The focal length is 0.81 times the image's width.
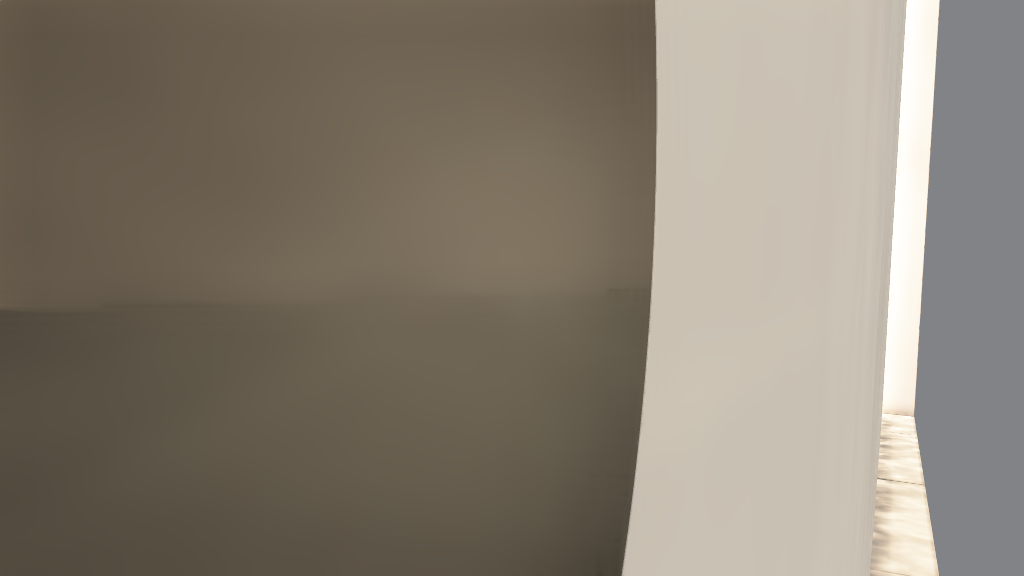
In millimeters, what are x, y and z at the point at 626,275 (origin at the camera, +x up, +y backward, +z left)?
(3, -190, -26)

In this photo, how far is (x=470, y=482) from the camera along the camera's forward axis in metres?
0.123

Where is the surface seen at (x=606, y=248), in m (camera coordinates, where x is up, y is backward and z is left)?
(0.008, -0.175, -0.020)

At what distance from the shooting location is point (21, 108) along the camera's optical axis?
2.25 inches

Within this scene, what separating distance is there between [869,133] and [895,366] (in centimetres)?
221.5

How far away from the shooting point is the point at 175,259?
2.77 inches

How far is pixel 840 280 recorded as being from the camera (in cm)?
9.1

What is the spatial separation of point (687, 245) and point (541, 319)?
0.122 metres

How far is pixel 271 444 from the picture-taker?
8.3cm

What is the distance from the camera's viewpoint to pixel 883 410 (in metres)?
2.160

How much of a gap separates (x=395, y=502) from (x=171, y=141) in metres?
0.054

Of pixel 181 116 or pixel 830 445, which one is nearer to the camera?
pixel 181 116

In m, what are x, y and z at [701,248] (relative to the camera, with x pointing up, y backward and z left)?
(0.001, -0.025, -0.006)

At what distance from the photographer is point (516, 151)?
0.132 metres

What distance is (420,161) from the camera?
105 mm

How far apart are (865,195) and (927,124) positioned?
2236 millimetres

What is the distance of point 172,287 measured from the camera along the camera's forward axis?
70 mm

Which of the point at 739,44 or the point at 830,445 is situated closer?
the point at 739,44

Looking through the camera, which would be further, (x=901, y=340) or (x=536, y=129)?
(x=901, y=340)

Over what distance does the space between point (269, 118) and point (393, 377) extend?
3.7cm

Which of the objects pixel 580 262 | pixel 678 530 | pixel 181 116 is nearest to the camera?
pixel 678 530

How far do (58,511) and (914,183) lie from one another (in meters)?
2.339

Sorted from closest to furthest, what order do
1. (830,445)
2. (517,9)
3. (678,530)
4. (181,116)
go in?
1. (678,530)
2. (181,116)
3. (830,445)
4. (517,9)
